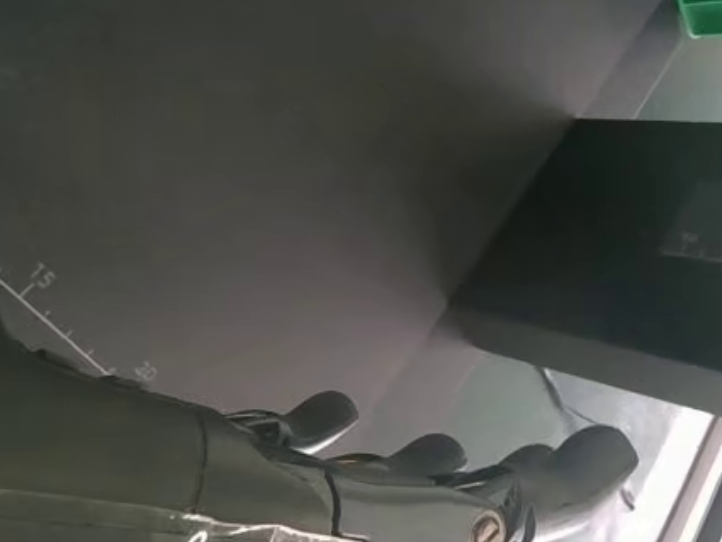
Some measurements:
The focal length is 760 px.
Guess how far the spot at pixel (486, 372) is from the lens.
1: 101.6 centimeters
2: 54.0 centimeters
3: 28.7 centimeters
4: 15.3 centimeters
2

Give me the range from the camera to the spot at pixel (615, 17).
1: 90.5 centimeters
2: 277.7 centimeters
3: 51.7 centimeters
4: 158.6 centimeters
3

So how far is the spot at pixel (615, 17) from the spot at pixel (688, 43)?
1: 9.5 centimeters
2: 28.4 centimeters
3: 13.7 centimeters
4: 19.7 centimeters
3

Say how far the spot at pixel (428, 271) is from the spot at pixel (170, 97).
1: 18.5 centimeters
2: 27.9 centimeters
1

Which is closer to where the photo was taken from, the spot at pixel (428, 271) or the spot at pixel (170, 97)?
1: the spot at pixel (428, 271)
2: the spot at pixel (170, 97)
2

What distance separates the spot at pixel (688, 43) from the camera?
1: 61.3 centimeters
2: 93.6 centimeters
1

